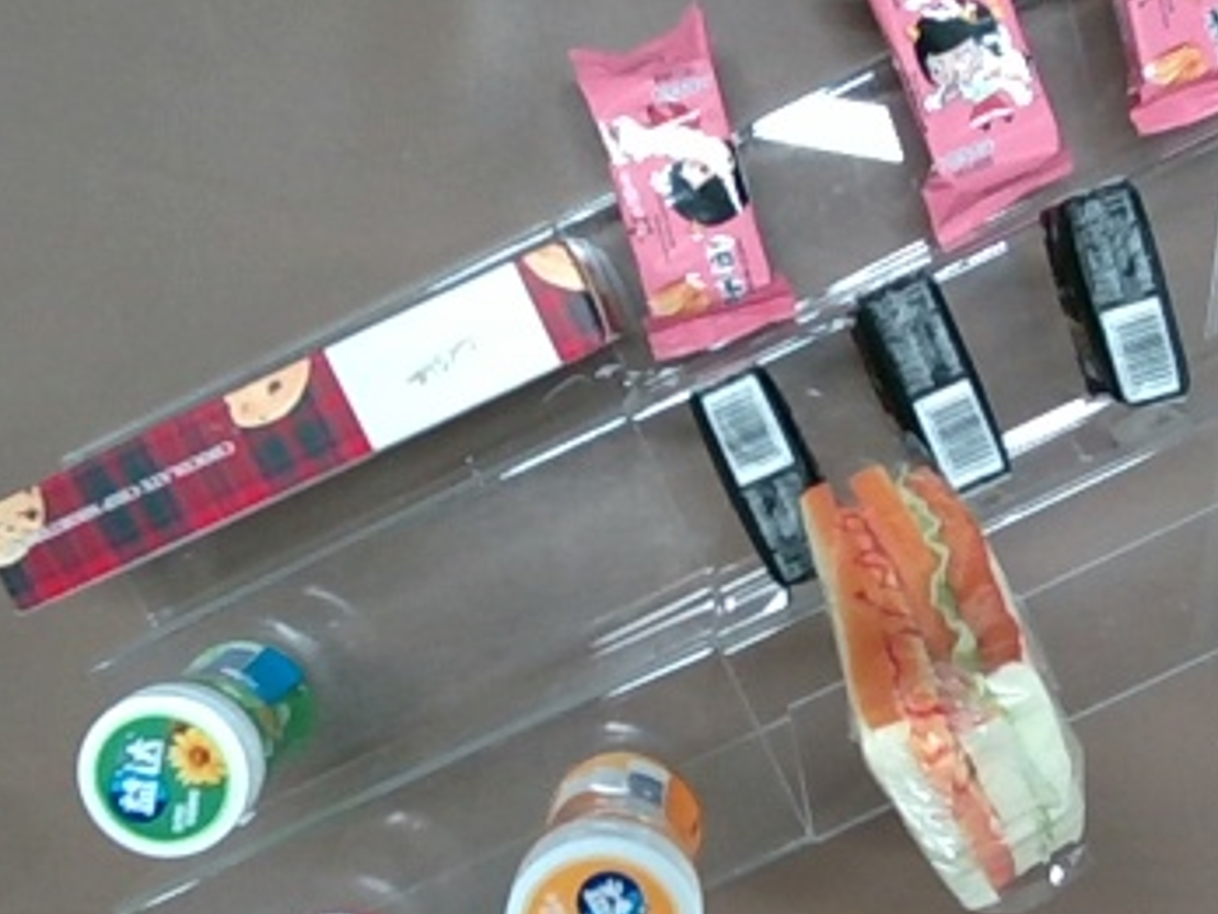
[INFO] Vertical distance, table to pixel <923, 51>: 2.6 inches
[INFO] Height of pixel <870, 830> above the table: 0.0 inches
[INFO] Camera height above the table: 23.0 inches
